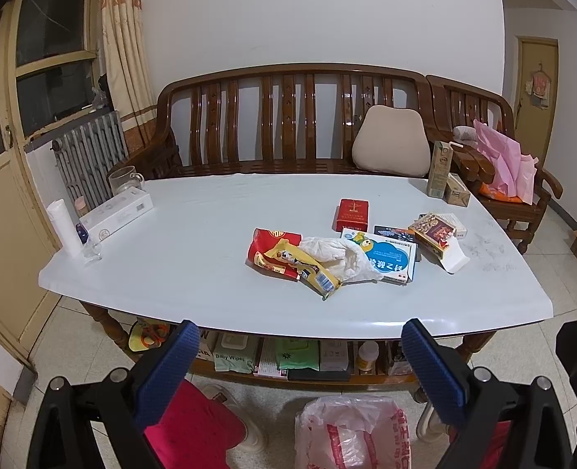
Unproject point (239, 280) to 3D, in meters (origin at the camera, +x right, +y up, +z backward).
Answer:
(-0.072, -0.067, -0.363)

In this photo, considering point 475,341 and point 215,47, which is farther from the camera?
point 215,47

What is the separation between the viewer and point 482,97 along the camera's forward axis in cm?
111.4

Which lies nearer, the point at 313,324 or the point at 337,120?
the point at 313,324

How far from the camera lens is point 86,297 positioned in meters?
0.346

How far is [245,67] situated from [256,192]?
1169mm

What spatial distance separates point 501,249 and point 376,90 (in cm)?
127.2

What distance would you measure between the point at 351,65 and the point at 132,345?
165.4 centimetres

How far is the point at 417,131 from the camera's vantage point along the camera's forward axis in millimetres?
1123

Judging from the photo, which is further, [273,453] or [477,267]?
[273,453]

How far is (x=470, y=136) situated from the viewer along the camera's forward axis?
1091 mm

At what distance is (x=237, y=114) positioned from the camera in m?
1.423

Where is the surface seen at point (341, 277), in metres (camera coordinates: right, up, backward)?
(0.069, -0.056, -0.323)

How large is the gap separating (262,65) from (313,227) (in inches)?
50.97

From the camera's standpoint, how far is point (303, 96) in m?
1.333

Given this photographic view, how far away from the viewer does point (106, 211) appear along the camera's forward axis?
50.4 cm

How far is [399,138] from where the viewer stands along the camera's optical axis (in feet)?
3.770

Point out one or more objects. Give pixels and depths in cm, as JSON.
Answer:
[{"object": "table", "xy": [203, 298], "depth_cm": 34.0}]
